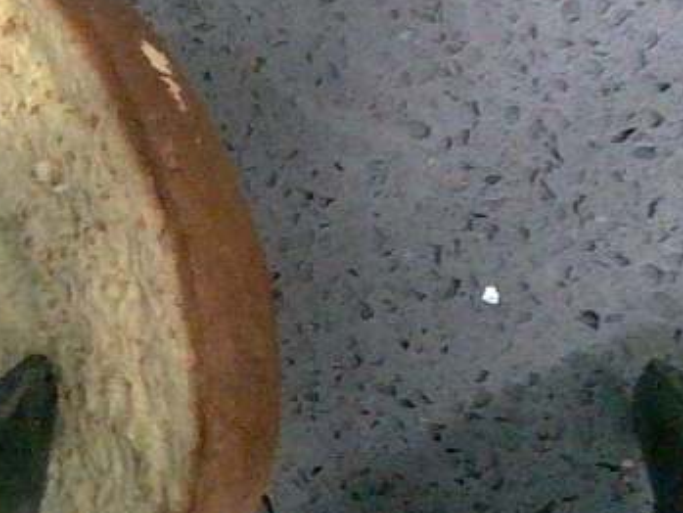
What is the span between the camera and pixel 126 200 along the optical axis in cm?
8.8

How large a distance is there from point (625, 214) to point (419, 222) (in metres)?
0.029

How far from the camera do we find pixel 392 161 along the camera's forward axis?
123mm

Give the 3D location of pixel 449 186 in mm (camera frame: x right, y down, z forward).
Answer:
(16, -11, 119)

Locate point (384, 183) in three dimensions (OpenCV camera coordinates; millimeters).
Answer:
(7, -12, 123)

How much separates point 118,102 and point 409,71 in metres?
0.052

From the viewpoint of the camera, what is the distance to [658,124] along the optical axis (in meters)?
0.110

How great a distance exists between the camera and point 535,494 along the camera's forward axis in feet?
0.371

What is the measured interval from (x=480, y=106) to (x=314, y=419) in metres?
0.055

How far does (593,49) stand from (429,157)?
28mm

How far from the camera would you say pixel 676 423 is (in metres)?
0.098

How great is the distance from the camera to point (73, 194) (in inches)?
3.64

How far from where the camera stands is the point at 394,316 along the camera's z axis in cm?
12.1

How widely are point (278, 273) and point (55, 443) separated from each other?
46 millimetres

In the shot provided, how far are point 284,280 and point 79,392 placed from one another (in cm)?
4.2

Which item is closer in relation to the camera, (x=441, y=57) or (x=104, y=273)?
(x=104, y=273)

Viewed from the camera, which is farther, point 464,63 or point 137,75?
point 464,63

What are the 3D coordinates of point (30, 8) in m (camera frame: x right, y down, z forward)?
(-0.039, -0.031, 0.093)

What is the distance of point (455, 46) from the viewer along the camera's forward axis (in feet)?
0.394

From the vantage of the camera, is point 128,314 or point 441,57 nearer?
point 128,314

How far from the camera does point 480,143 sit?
118mm
